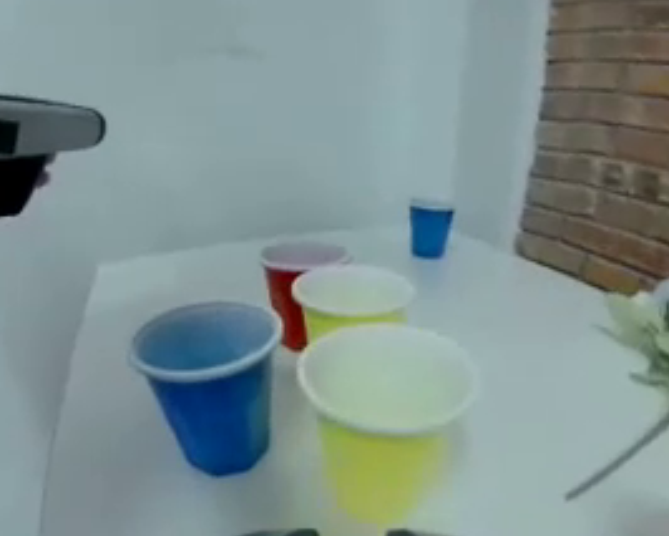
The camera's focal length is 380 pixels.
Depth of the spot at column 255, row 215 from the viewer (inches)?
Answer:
In camera coordinates, the spot at column 255, row 215 has a depth of 28.1 inches.
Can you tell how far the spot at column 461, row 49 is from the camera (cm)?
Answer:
The z-distance from the camera to the spot at column 461, row 49 is 63.6 centimetres.
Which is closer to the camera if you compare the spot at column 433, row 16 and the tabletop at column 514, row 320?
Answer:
Of the two, the spot at column 433, row 16 and the tabletop at column 514, row 320, the one nearest the camera is the tabletop at column 514, row 320.
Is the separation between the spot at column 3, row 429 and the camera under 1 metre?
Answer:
yes
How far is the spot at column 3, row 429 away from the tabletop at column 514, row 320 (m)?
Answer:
A straight line from the spot at column 3, row 429 to the tabletop at column 514, row 320 would be 0.913 metres long.
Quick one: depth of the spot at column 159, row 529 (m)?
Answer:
The distance from the camera to the spot at column 159, row 529 is 0.144 metres.
